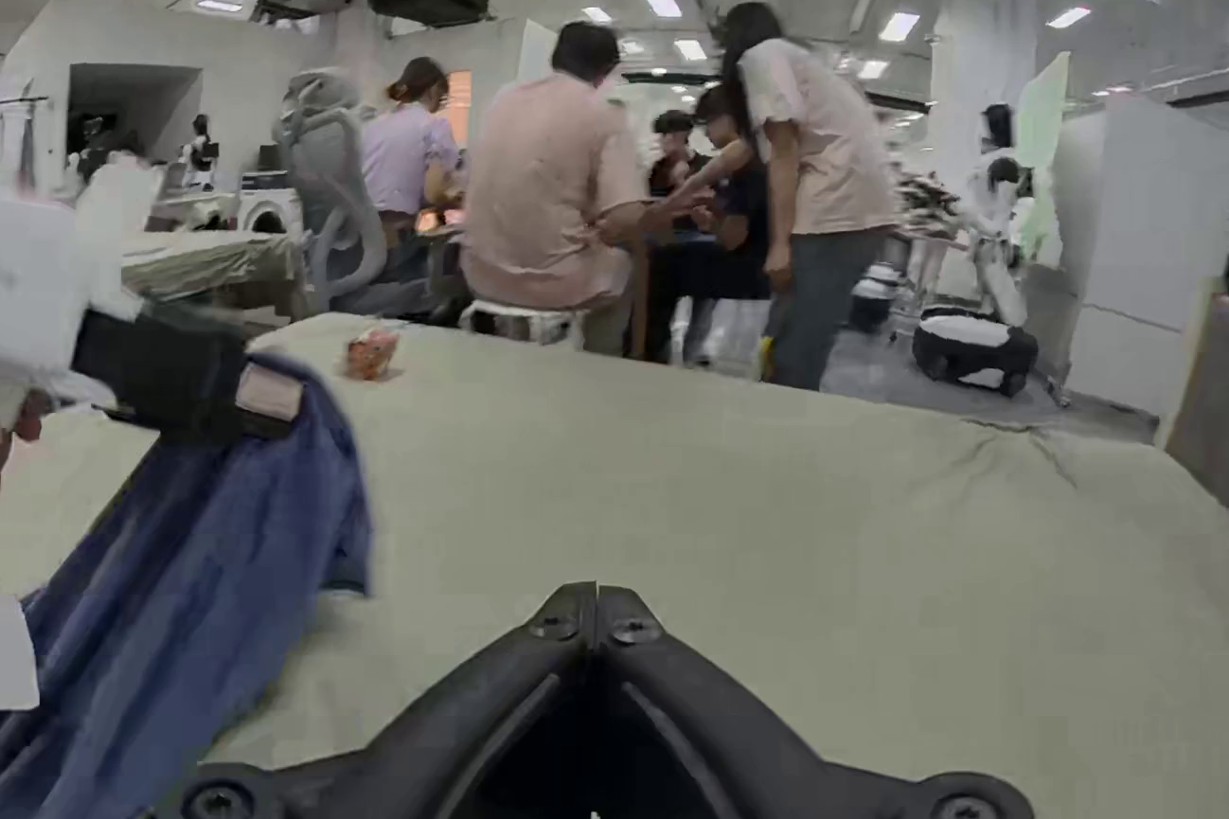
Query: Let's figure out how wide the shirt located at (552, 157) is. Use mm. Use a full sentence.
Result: The breadth of the shirt located at (552, 157) is about 487mm.
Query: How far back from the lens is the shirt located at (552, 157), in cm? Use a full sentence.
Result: From the viewpoint of this photo, the shirt located at (552, 157) is 136.3cm away.
